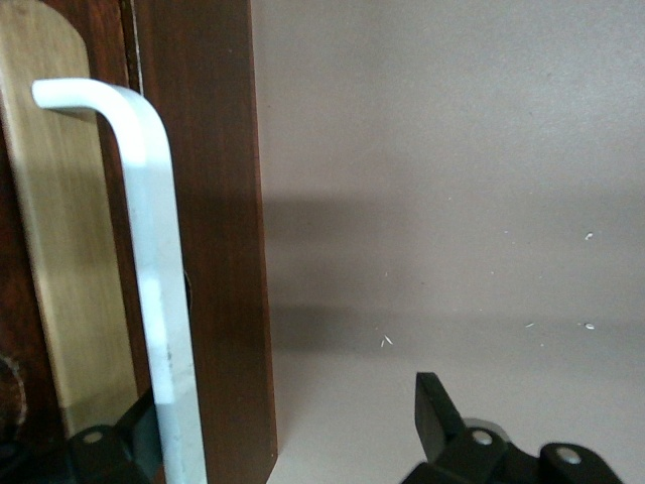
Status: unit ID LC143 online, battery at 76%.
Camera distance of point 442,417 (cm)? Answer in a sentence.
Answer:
The range from the camera to point 442,417 is 12 centimetres.
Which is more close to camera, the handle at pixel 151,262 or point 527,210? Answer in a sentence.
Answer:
From the camera's viewpoint, the closer of the handle at pixel 151,262 and point 527,210 is the handle at pixel 151,262.
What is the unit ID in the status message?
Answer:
The unit ID is LC143.
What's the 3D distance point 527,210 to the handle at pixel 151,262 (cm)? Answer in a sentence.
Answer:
In the real scene, point 527,210 and the handle at pixel 151,262 are separated by 20 centimetres, point to point.
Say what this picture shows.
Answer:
A close view of a white bar handle in front of dark brown wood and a lighter wooden strip, with a plain greyish wall to the right and black gripper parts along the bottom.
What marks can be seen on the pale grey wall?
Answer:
The wall has a few small, light chips or scuff marks scattered across it.
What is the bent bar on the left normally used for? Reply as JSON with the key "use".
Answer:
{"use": "gripping to pull something open or closed"}
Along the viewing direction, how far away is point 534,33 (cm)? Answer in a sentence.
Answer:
The distance from the camera to point 534,33 is 20 centimetres.
